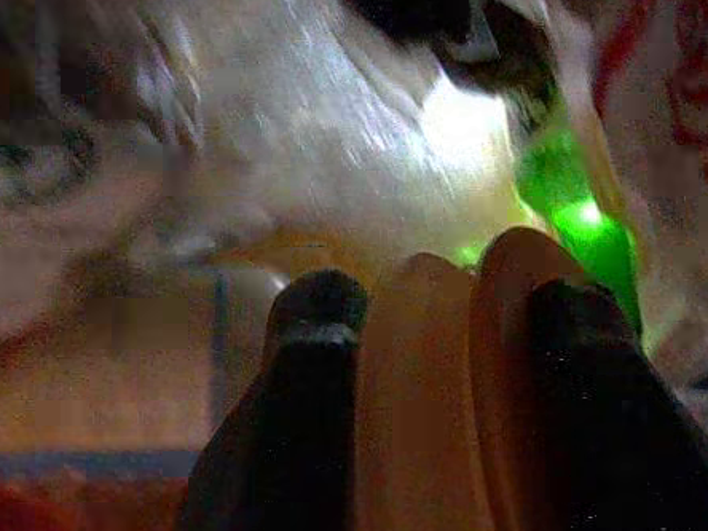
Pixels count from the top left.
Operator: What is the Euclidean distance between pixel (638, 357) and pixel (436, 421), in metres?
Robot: Roughly 0.025 m
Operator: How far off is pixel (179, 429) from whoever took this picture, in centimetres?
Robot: Roughly 22.3 cm
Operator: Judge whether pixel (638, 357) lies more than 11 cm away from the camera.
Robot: No
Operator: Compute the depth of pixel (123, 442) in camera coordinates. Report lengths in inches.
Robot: Roughly 8.6 in
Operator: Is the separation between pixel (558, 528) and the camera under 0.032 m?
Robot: No
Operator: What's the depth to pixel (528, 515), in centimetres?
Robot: Roughly 6.6 cm
